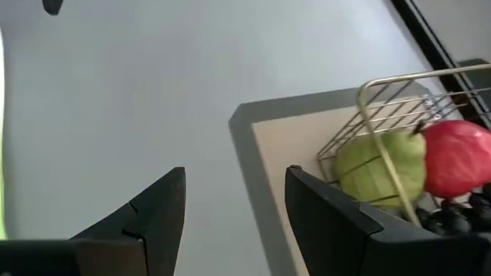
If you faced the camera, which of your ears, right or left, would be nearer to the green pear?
left
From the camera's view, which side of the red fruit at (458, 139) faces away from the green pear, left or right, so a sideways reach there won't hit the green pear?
right
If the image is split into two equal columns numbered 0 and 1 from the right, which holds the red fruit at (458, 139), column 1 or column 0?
column 0
